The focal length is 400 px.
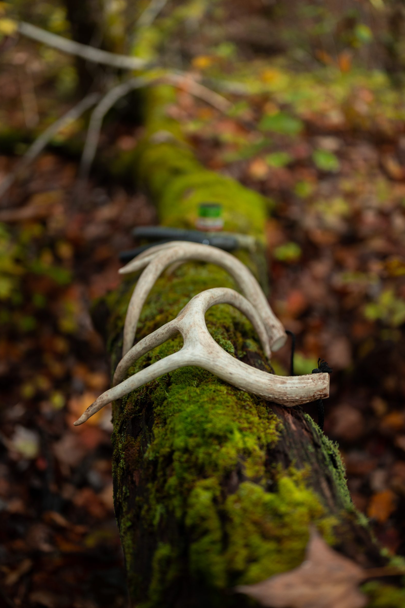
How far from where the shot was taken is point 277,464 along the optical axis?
4.12ft

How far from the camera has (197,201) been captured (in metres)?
3.59

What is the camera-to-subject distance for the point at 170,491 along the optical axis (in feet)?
3.97

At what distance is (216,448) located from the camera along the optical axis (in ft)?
4.10

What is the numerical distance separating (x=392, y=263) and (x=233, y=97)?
4.84m

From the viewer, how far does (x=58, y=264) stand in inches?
196

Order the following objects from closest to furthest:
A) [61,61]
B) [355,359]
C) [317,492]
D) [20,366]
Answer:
[317,492]
[355,359]
[20,366]
[61,61]

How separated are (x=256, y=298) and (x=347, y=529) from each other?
128cm

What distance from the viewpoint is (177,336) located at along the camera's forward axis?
1808 mm

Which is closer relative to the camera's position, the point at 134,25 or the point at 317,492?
the point at 317,492

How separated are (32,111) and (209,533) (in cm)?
901

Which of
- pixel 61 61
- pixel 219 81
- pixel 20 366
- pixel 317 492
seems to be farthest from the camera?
pixel 61 61

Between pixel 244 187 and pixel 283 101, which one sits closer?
pixel 244 187

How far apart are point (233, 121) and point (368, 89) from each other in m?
2.40

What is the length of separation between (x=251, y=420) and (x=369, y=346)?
2479mm

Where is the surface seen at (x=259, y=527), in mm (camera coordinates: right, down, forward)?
(156, 610, 1090)

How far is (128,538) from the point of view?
1.27 metres

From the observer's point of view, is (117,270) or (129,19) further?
(129,19)

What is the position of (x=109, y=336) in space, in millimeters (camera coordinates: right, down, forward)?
(-561, 194, 2417)

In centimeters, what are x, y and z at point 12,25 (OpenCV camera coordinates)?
(-220, -323, 462)

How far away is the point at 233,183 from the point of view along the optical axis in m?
4.19

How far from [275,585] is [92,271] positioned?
438 cm

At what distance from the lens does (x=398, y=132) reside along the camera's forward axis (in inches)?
223
